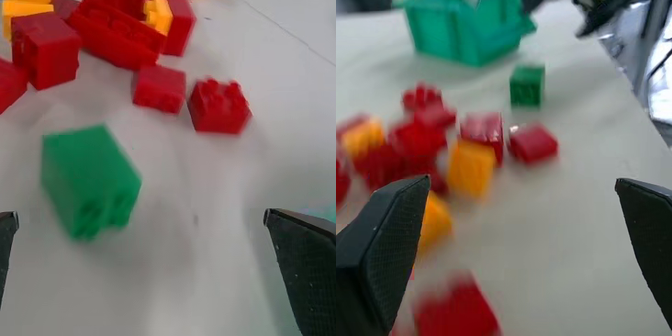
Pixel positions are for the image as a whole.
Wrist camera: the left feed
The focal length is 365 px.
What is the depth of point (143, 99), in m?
0.229
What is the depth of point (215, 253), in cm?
17.5
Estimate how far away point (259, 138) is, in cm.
23.8
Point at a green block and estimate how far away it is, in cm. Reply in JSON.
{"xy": [89, 181], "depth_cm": 14.4}
